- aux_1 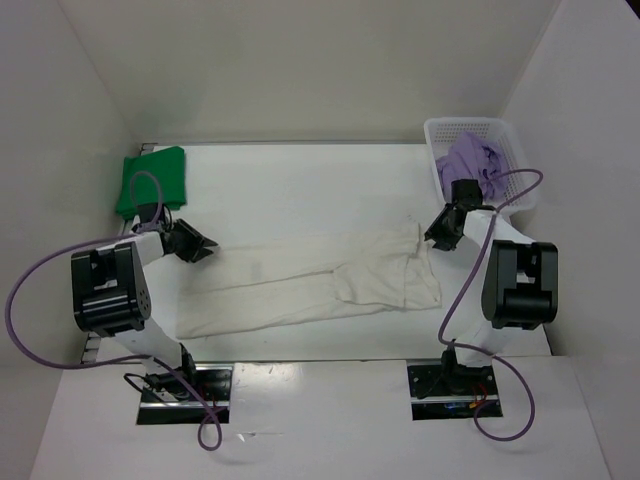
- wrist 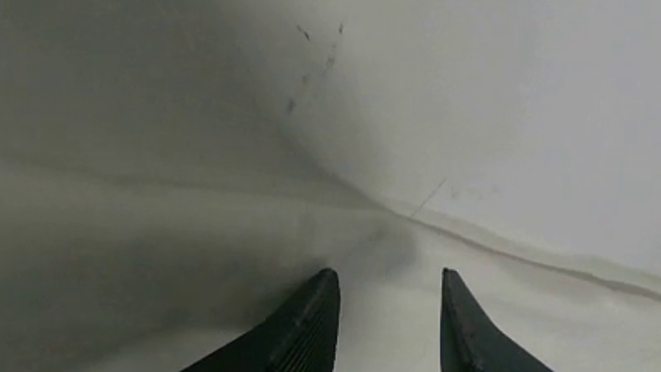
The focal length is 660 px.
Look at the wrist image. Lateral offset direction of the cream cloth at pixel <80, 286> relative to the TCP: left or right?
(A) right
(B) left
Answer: (B)
